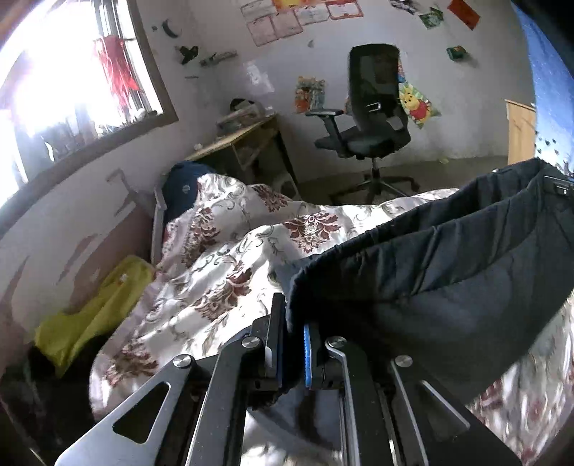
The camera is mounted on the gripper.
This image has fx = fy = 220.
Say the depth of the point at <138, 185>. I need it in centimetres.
74.1 centimetres
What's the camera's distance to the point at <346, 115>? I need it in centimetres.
157.7 centimetres
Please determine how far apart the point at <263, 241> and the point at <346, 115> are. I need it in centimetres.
158.0 centimetres
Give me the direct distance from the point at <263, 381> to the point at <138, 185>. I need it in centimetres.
95.6 centimetres
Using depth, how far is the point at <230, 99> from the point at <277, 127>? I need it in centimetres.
49.9 centimetres
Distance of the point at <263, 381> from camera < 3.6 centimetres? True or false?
False
